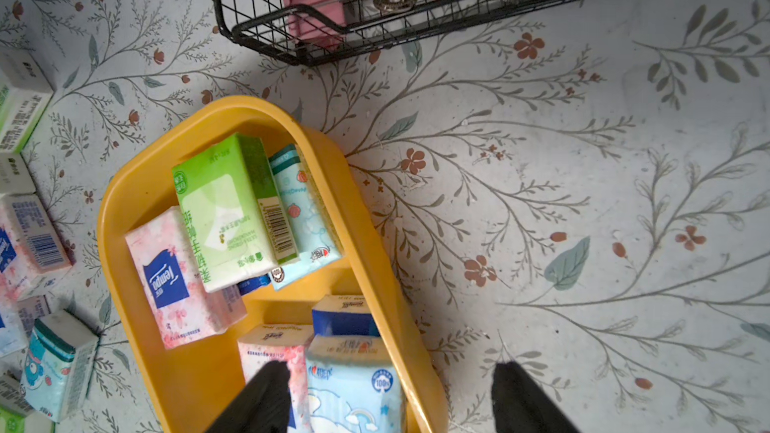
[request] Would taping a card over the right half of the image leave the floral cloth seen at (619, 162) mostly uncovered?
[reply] no
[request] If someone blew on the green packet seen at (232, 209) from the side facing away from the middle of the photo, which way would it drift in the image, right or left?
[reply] right
